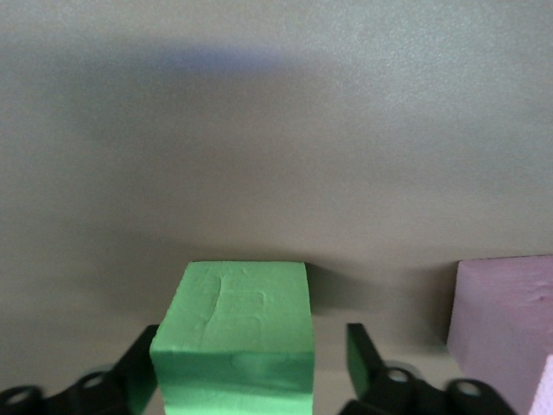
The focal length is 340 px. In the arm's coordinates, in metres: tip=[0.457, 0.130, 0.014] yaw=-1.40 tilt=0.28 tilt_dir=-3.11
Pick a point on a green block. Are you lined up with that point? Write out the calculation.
Green block: pixel (237, 303)
Going straight down, the gripper lands at: (259, 305)
Offset right in the picture ≈ -0.004 m
Offset up in the picture ≈ 0.033 m
Picture right, in the arm's axes = (cos(yaw), sin(yaw)) = (cos(-1.40), sin(-1.40)) = (0.170, -0.985)
Picture up, in the arm's axes = (-sin(yaw), cos(yaw)) = (0.985, 0.170)
Move = offset right × picture right + offset up × picture up = -0.004 × (0.170, -0.985) + 0.033 × (0.985, 0.170) = (0.032, 0.010) m
New position = tip + move = (0.457, 0.130) + (0.032, 0.010) = (0.489, 0.140) m
Distance to move = √(0.032² + 0.010²) = 0.034 m
Lined up (within 0.02 m)? 0.034 ≥ 0.02, so no
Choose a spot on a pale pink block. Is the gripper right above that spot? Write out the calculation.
Pale pink block: pixel (506, 319)
Going straight down, the gripper lands at: (259, 305)
Offset right in the picture ≈ 0.103 m
Offset up in the picture ≈ 0.026 m, after correcting for the viewing angle (in raw pixels, the point is below the landing spot)
Picture right, in the arm's axes = (cos(yaw), sin(yaw)) = (cos(-1.40), sin(-1.40)) = (0.170, -0.985)
Picture up, in the arm's axes = (-sin(yaw), cos(yaw)) = (0.985, 0.170)
Move = offset right × picture right + offset up × picture up = 0.103 × (0.170, -0.985) + 0.026 × (0.985, 0.170) = (0.043, -0.097) m
New position = tip + move = (0.457, 0.130) + (0.043, -0.097) = (0.500, 0.033) m
Distance to move = √(0.043² + (-0.097)²) = 0.106 m
Lined up (within 0.02 m)? 0.106 ≥ 0.02, so no
